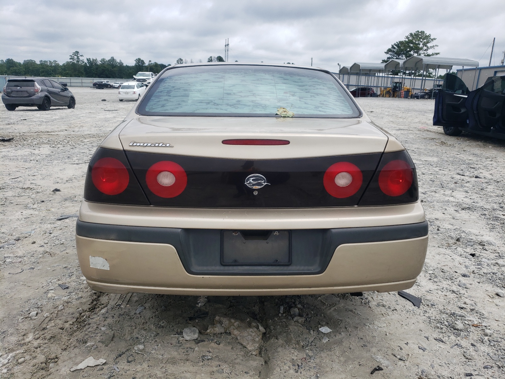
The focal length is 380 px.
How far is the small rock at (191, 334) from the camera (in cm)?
182.0
